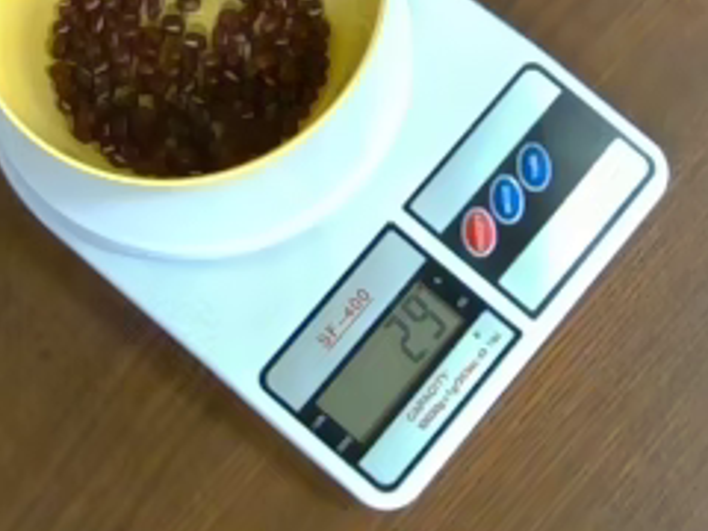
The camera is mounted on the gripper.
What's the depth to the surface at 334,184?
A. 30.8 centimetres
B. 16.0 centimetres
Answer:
A
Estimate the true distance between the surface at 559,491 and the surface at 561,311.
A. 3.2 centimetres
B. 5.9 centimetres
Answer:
B
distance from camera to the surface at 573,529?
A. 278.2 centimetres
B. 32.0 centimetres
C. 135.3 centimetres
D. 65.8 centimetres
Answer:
B
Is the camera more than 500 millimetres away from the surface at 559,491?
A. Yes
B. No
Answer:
B
